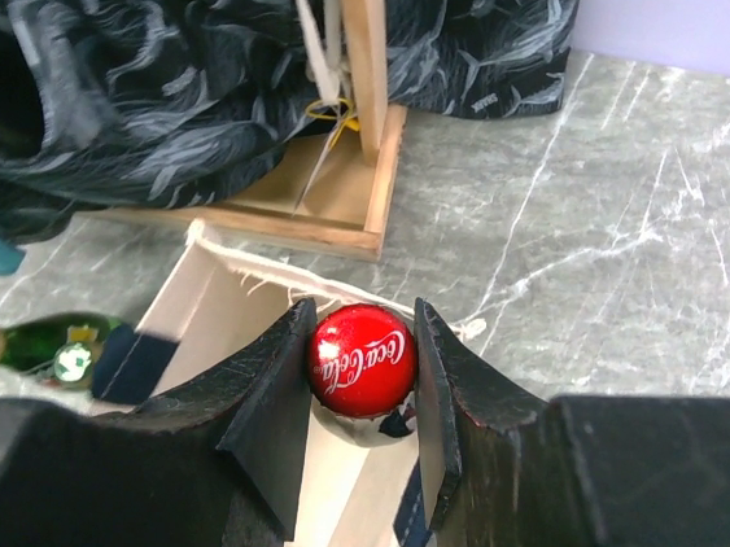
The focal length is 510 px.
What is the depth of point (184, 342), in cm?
26.7
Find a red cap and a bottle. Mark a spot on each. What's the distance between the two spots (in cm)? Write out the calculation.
Red cap: at (374, 342), depth ≈ 10.8 cm
Bottle: at (25, 346), depth ≈ 34.6 cm
Offset across the image ≈ 24.8 cm
Depth offset = 34.6 - 10.8 = 23.8 cm
Straight-line distance = sqrt(offset across the image^2 + depth offset^2) = sqrt(24.8^2 + 23.8^2) = 34.4 cm
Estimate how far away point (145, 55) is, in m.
0.24
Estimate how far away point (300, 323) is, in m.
0.12
